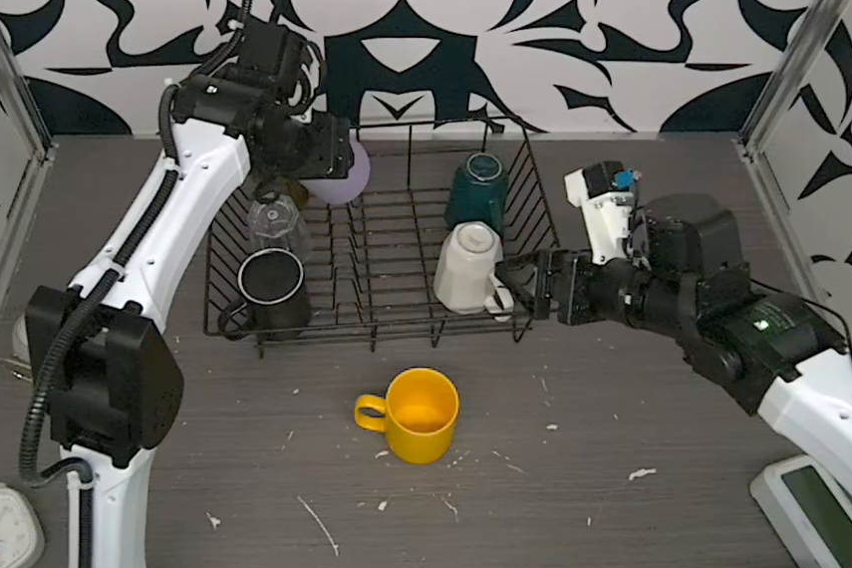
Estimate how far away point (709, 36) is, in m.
1.140
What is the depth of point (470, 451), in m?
0.907
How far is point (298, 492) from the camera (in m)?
0.869
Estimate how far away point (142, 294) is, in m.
0.535
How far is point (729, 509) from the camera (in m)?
0.858
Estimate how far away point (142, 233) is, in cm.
55.9
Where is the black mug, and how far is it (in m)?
(272, 303), 0.898 m
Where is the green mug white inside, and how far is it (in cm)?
(478, 192), 101.4 cm
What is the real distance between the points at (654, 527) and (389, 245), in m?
0.482
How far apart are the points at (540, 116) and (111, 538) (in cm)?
91.7
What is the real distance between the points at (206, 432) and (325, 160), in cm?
37.7
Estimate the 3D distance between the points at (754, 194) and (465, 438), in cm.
65.3
